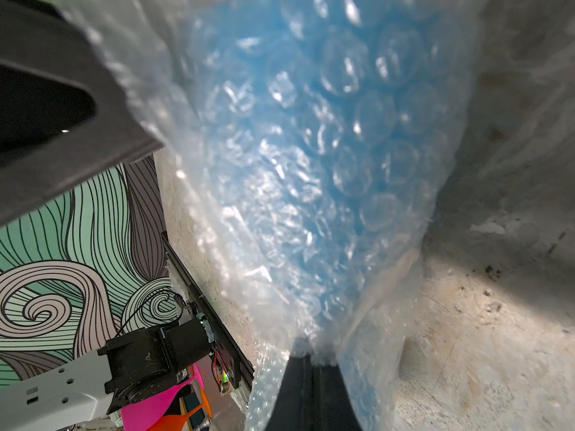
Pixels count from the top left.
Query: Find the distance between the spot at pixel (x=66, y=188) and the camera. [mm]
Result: Close to 73 millimetres.
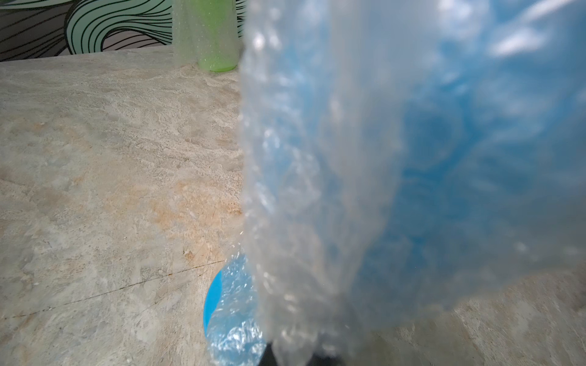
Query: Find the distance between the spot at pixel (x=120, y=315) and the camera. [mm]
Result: Close to 156 millimetres.
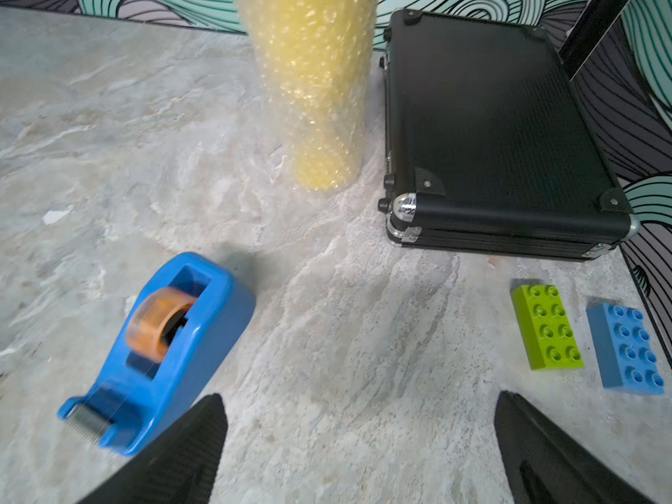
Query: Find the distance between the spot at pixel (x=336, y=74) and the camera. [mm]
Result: Close to 194 millimetres.
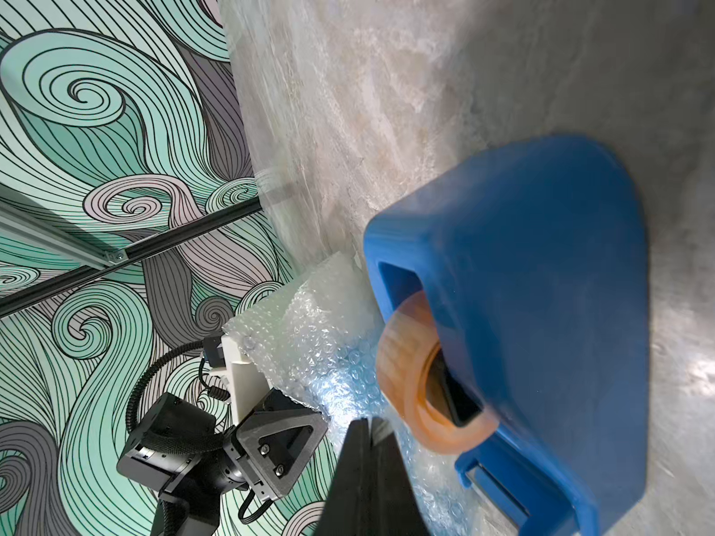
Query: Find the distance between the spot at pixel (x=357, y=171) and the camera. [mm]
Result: Close to 190 millimetres.
